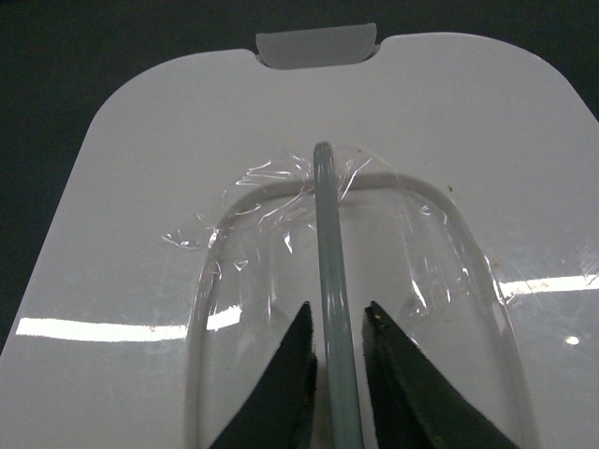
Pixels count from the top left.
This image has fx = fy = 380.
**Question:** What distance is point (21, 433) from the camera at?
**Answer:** Somewhere near 10.7 centimetres.

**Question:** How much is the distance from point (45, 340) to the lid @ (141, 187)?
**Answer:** About 6.5 centimetres apart.

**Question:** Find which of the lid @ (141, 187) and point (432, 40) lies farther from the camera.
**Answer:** Point (432, 40) is further.

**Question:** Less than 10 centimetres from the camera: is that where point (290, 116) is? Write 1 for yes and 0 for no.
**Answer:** 0

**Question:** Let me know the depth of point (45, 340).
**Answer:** Close to 11.9 centimetres.

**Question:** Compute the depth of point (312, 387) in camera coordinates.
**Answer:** About 7.6 centimetres.

